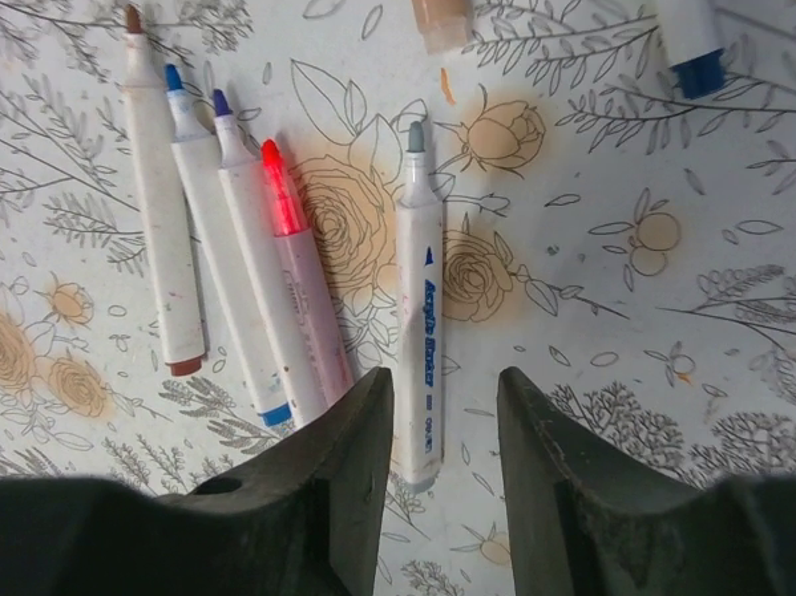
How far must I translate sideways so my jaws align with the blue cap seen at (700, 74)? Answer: Right 5 cm
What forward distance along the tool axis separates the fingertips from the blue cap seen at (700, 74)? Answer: 3 cm
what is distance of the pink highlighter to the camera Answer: 16 cm
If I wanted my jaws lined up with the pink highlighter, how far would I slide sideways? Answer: Left 4 cm
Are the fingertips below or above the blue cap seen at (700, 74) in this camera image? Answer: Below
